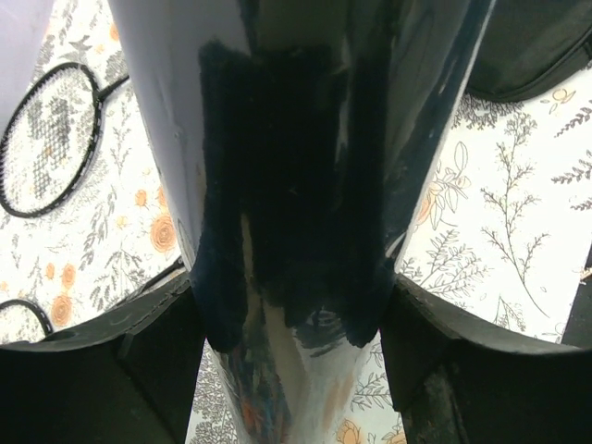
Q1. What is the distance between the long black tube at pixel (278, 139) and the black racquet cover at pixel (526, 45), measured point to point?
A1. around 23.2 centimetres

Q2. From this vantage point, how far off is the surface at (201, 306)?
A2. around 11.5 centimetres

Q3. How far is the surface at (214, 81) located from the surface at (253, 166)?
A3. around 1.7 centimetres

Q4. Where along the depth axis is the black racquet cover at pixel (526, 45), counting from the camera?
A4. around 22.1 centimetres

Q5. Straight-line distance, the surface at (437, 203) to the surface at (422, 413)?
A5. around 18.1 centimetres

